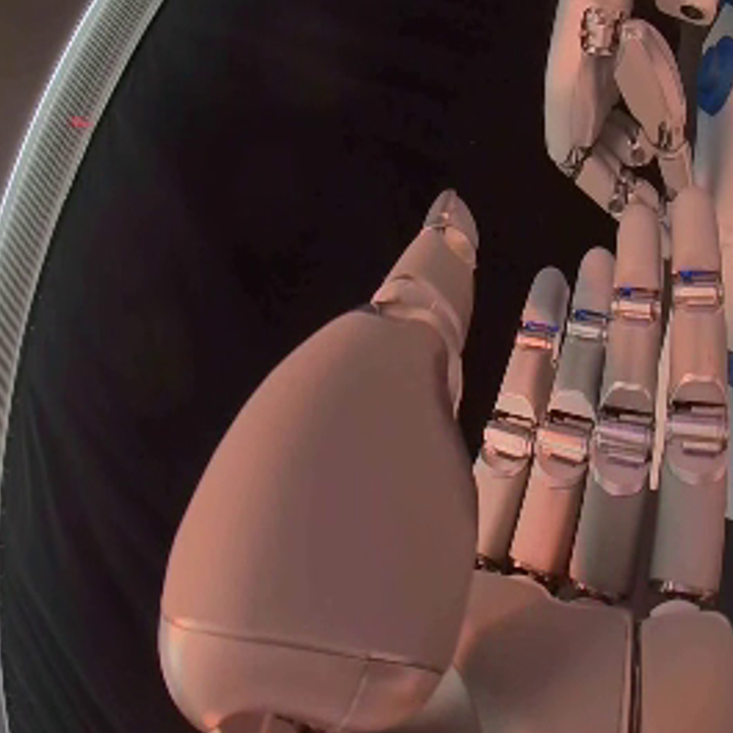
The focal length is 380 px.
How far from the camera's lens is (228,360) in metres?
0.726

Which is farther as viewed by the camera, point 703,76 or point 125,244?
point 125,244

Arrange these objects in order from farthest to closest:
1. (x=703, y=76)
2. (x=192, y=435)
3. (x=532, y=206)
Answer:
(x=192, y=435) > (x=532, y=206) > (x=703, y=76)

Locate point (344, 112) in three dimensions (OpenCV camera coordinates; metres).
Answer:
(-0.056, -0.404, 0.685)

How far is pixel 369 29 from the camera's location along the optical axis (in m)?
0.682

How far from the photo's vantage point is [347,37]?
0.699m

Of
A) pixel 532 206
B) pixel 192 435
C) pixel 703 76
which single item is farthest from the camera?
pixel 192 435

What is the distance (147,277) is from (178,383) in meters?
0.235

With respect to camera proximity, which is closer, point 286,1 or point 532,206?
point 532,206

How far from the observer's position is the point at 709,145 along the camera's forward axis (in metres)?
0.206

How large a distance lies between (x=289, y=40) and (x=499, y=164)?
1.845ft

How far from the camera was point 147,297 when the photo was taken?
0.815m

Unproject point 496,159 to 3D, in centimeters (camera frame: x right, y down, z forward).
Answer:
(21.9, -29.2, 58.4)

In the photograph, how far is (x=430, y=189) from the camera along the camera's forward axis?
2.036ft

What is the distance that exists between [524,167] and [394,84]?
0.956 feet

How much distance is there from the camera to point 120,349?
0.834 metres

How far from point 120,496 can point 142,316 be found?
0.346m

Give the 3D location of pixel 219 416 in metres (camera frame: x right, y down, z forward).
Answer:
(-0.293, 0.079, 0.723)

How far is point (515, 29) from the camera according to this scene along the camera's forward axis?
581 millimetres

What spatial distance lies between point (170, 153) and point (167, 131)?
0.068 metres

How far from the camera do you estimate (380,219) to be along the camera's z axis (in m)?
0.644

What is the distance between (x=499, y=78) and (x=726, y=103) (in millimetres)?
487
